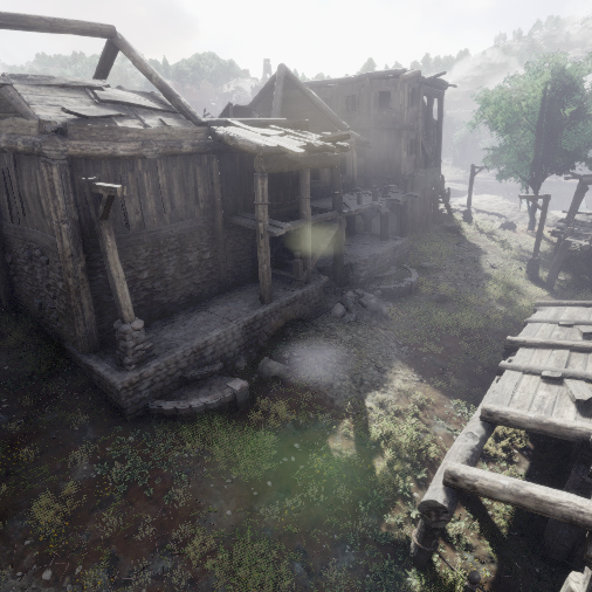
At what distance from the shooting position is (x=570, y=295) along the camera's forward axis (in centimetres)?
1902

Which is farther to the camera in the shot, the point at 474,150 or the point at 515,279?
the point at 474,150

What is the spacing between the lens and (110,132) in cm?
1035

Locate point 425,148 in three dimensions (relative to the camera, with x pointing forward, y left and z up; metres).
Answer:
(24.93, -8.85, 10.10)

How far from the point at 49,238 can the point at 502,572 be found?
43.2ft

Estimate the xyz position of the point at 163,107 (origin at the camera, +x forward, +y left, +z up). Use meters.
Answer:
(12.39, 4.29, 6.17)

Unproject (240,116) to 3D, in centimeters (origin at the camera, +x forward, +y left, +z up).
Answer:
(2019, 293, 966)

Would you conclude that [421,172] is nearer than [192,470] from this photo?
No

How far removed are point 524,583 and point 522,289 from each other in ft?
51.8

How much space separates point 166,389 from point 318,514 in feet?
16.9

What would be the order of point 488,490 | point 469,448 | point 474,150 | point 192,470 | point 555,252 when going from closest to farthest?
point 488,490 → point 469,448 → point 192,470 → point 555,252 → point 474,150

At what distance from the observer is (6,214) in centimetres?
1212

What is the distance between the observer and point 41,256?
36.1 feet

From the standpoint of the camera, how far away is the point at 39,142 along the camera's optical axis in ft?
30.5

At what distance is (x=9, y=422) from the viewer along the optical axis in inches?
378

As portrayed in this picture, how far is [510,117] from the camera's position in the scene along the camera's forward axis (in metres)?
27.4

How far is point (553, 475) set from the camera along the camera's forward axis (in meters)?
9.43

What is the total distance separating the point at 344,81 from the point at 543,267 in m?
17.3

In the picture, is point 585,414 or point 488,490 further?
point 585,414

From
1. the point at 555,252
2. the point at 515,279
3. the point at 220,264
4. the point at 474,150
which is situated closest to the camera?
the point at 220,264

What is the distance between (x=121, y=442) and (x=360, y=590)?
20.3 feet

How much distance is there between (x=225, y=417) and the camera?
981cm

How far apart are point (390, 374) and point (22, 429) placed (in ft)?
33.9
